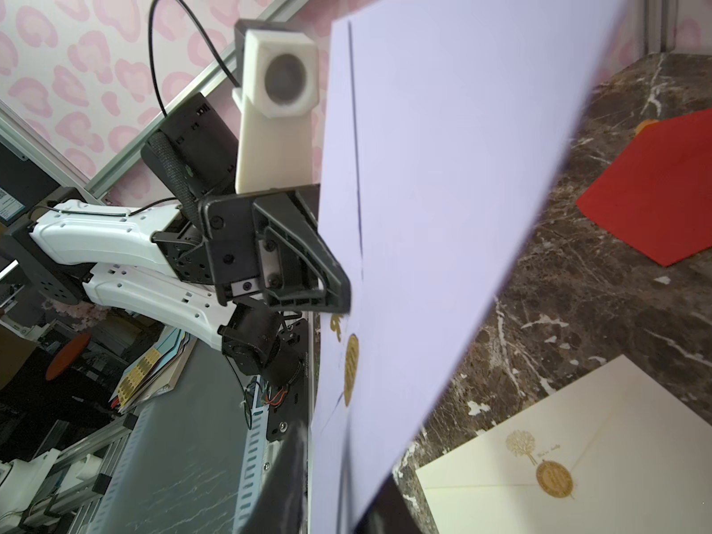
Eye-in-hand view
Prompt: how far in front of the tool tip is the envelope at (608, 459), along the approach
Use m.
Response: The envelope at (608, 459) is 0.090 meters ahead.

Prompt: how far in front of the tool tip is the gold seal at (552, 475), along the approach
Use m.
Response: The gold seal at (552, 475) is 0.092 meters ahead.

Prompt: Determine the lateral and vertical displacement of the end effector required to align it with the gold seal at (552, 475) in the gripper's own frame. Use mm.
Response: It's 191 millimeters to the right and 172 millimeters down in the gripper's frame.

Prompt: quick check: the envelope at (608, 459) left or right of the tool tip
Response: Right, as far as I can tell.

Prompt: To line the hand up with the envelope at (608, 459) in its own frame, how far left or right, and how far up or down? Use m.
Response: To center the envelope at (608, 459) on the tool axis, the gripper moves 0.228 meters to the right and 0.148 meters down.

